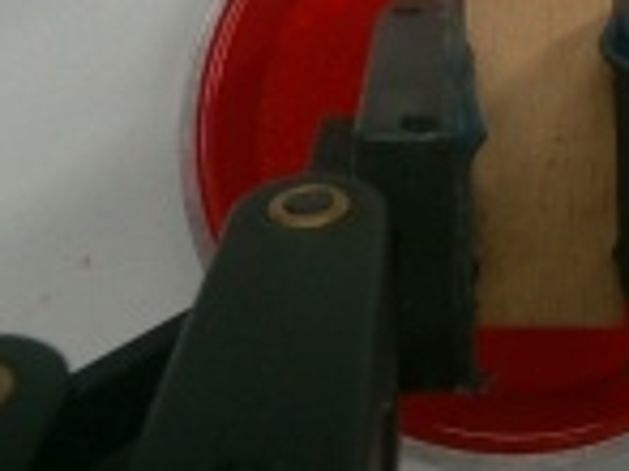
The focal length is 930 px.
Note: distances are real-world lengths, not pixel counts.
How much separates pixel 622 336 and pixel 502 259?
0.69 inches

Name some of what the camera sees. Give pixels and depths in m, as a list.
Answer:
- round red paint-filled dish [284,44]: 0.115 m
- small rectangular wooden block [549,130]: 0.098 m

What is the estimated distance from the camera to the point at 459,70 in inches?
3.56

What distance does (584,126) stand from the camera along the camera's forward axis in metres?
0.097

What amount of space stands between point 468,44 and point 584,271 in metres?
0.028

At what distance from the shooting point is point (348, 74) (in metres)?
0.115

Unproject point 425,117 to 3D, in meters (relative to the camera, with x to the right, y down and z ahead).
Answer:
(0.010, -0.011, 0.083)

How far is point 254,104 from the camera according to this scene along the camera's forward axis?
115 millimetres

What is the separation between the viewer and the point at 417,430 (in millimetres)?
112

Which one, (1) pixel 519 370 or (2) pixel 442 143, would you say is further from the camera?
(1) pixel 519 370

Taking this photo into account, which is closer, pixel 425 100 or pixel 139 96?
pixel 425 100

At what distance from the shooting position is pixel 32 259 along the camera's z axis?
0.437ft

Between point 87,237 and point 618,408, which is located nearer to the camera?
point 618,408

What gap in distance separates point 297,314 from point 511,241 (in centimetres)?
4.0

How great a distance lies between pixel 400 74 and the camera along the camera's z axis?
0.294ft

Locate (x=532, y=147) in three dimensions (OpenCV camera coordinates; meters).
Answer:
(0.024, -0.009, 0.099)

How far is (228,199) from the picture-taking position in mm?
115

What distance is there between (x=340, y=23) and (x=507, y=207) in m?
0.033
